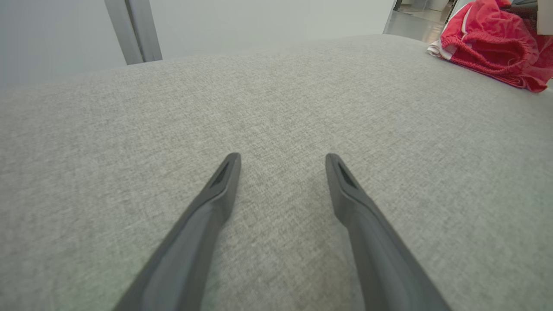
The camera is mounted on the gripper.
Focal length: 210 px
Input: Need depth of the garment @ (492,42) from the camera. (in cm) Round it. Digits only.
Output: 27
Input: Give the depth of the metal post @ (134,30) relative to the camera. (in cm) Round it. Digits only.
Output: 42
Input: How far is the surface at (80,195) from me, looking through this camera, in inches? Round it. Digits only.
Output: 3
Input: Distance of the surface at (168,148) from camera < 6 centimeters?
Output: no
